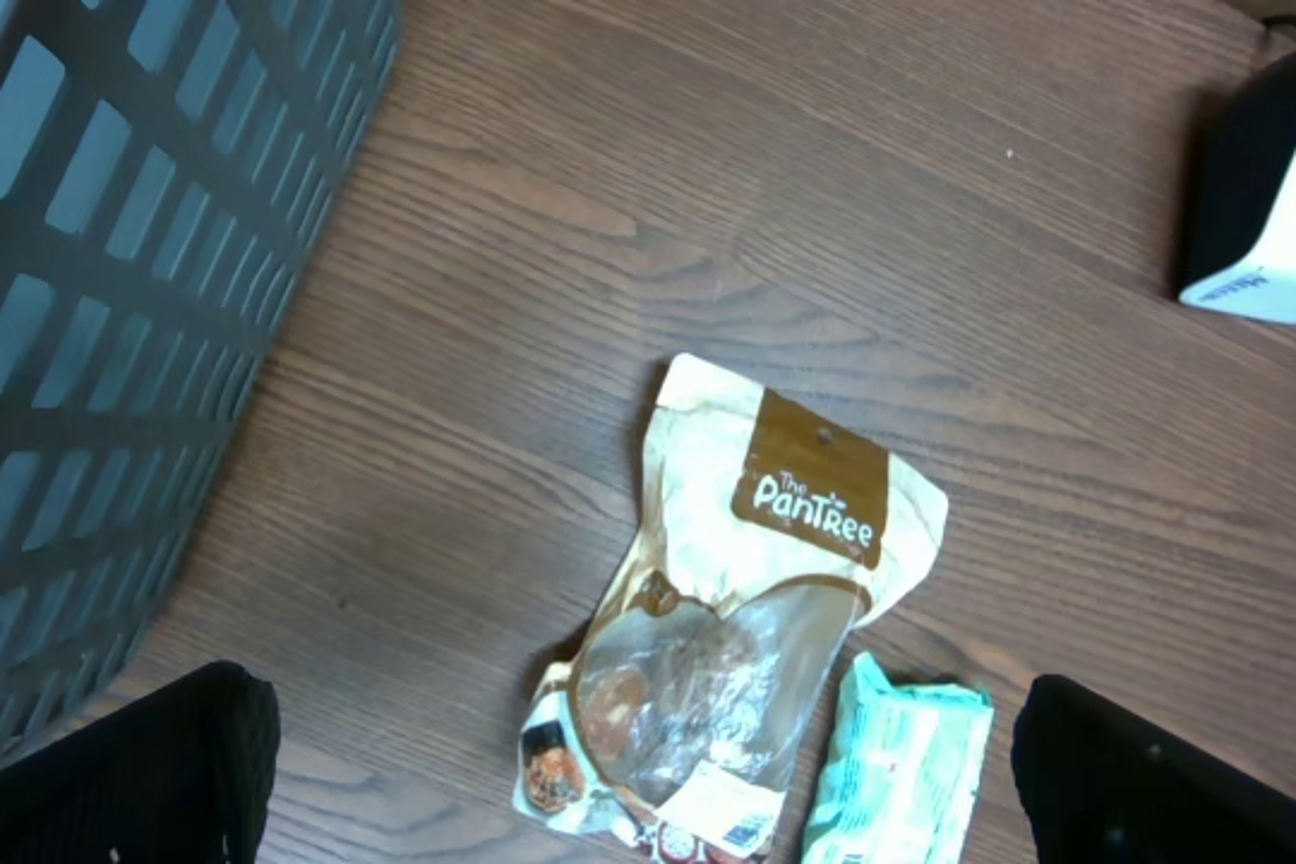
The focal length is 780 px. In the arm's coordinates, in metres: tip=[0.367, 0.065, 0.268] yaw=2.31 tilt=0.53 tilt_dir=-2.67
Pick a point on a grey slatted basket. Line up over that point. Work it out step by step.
Grey slatted basket: at (116, 140)
Where the gripper would land: (549, 536)
Error right in the image ~ -0.099 m
Error up in the image ~ 0.099 m
Image right, in the arm's axes = (cos(yaw), sin(yaw)) = (cos(2.31), sin(2.31)) = (-0.674, 0.739)
Image up, in the arm's axes = (-sin(yaw), cos(yaw)) = (-0.739, -0.674)
Move = error right * image right + error up * image up = -0.099 * (-0.674, 0.739) + 0.099 * (-0.739, -0.674) = (-0.006, -0.140) m
Goal = tip + move = (0.367, 0.065) + (-0.006, -0.140) = (0.361, -0.075) m
Distance to move = sqrt((-0.006)**2 + (-0.140)**2) = 0.140 m
Lined up before moving (within 0.02 m)? 0.140 >= 0.02, so no
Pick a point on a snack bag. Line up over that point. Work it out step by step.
Snack bag: at (793, 519)
Where the gripper would land: (549, 536)
Error right in the image ~ 0.101 m
Error up in the image ~ 0.011 m
Image right, in the arm's axes = (cos(yaw), sin(yaw)) = (cos(2.31), sin(2.31)) = (-0.674, 0.739)
Image up, in the arm's axes = (-sin(yaw), cos(yaw)) = (-0.739, -0.674)
Move = error right * image right + error up * image up = 0.101 * (-0.674, 0.739) + 0.011 * (-0.739, -0.674) = (-0.076, 0.067) m
Goal = tip + move = (0.367, 0.065) + (-0.076, 0.067) = (0.291, 0.132) m
Distance to move = sqrt((-0.076)**2 + 0.067**2) = 0.101 m
Lined up before moving (within 0.02 m)? 0.101 >= 0.02, so no
